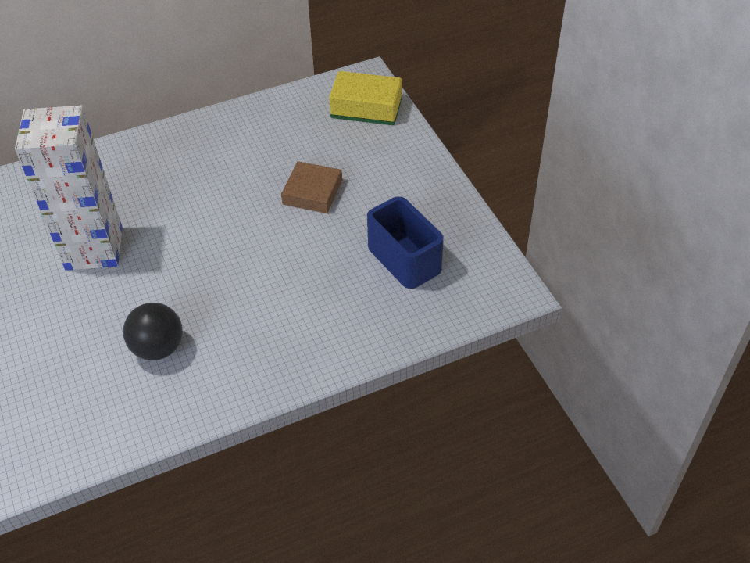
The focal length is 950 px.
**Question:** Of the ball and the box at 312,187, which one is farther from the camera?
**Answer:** the box

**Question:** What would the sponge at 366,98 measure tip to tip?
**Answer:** 0.10 m

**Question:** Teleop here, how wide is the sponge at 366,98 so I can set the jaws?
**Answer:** 0.07 m

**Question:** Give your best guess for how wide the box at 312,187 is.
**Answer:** 0.07 m

